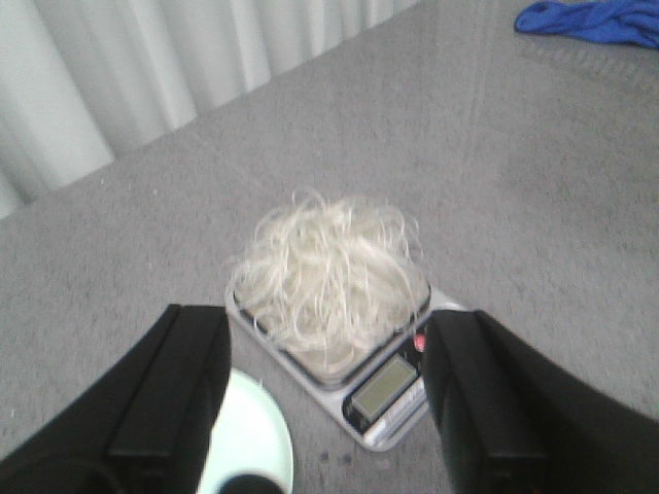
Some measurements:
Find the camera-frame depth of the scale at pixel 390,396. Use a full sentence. The scale at pixel 390,396 lies at roughly 39.5 centimetres from the camera.
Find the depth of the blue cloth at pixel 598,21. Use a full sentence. The blue cloth at pixel 598,21 lies at roughly 77.3 centimetres from the camera.
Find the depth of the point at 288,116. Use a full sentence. The point at 288,116 lies at roughly 70.8 centimetres from the camera.
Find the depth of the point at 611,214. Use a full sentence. The point at 611,214 lies at roughly 53.5 centimetres from the camera.
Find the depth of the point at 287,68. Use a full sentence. The point at 287,68 lies at roughly 80.4 centimetres from the camera.
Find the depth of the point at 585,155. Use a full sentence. The point at 585,155 lies at roughly 60.1 centimetres from the camera.
